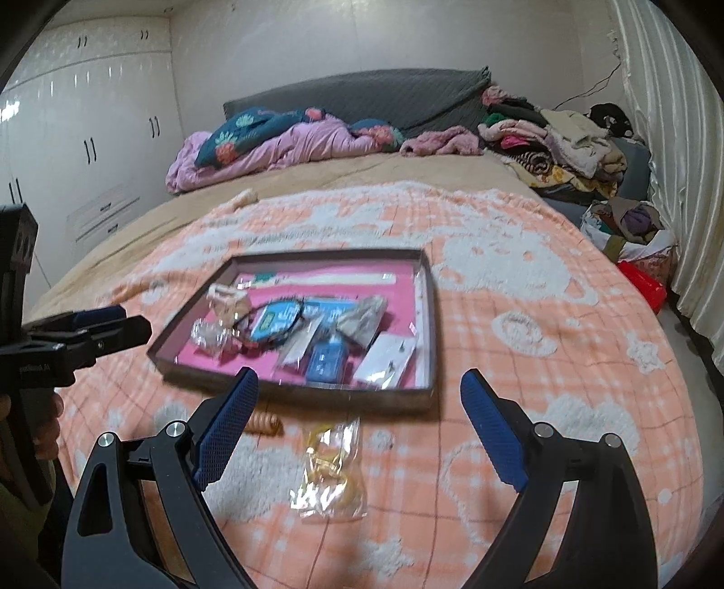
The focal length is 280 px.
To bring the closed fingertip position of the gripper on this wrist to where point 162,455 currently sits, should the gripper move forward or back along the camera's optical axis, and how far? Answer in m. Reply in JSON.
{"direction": "back", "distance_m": 0.074}

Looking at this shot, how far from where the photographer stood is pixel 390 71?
1.56m

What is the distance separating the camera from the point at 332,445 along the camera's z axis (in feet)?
0.66

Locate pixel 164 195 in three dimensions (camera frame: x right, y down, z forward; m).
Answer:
(-1.906, -1.001, 2.094)

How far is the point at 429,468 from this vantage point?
17.4 cm

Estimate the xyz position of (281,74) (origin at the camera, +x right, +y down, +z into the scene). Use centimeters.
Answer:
(-65.7, -188.3, 170.8)

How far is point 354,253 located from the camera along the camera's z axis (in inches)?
15.27

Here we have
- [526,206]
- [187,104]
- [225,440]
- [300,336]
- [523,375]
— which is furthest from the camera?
[187,104]

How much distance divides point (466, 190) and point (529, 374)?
63.7 centimetres

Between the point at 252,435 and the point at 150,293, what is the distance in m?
0.39

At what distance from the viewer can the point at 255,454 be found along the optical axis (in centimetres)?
19.9

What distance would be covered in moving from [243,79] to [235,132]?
1.18m

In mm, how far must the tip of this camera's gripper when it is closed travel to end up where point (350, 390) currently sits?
76

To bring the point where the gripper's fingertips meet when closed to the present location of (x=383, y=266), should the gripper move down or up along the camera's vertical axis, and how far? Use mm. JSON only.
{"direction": "up", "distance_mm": 81}

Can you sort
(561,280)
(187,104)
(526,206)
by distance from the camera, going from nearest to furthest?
(561,280) < (526,206) < (187,104)

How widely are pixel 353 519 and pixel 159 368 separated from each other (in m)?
0.26

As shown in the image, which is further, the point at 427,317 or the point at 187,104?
the point at 187,104

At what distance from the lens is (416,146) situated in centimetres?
123.3

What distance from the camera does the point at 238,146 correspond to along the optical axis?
1292 mm

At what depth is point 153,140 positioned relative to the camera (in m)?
1.78

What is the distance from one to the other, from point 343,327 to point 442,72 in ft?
7.00

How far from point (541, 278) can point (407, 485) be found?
12.97 inches

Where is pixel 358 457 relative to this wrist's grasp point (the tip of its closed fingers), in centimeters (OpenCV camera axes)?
(-0.2, 8.7, 6.1)

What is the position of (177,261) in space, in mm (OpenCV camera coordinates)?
(-412, -83, 528)

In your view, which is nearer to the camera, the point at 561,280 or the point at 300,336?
the point at 300,336

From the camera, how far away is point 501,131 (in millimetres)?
1194
